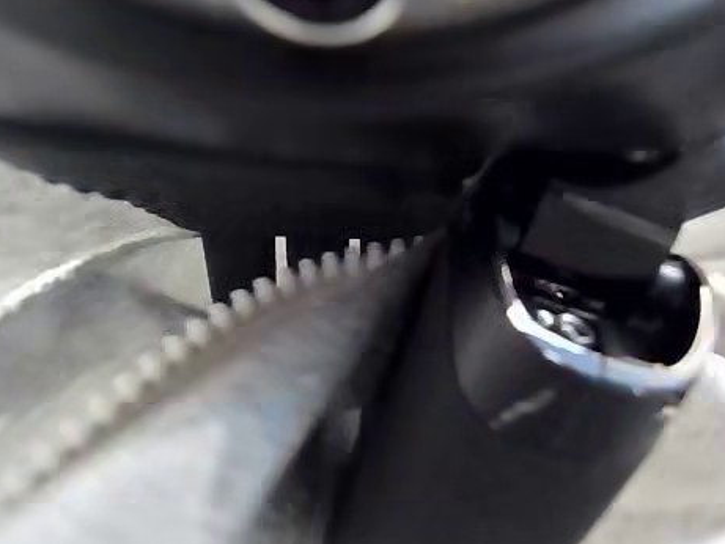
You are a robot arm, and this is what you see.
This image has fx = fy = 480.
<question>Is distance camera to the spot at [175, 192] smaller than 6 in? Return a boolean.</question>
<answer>true</answer>
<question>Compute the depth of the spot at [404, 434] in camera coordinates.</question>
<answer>2.9 in</answer>
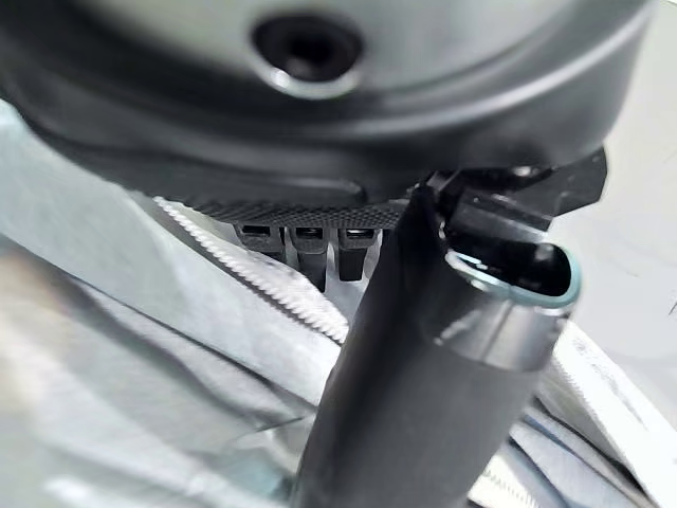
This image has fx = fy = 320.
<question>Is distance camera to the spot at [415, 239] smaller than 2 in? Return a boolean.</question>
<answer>false</answer>
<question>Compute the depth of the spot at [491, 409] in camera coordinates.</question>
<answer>2.6 in</answer>
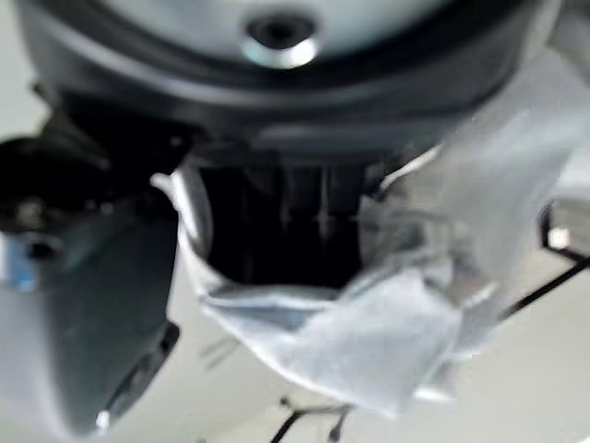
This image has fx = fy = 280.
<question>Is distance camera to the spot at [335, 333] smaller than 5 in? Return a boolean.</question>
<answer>true</answer>
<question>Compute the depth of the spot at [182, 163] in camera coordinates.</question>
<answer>2.9 in</answer>
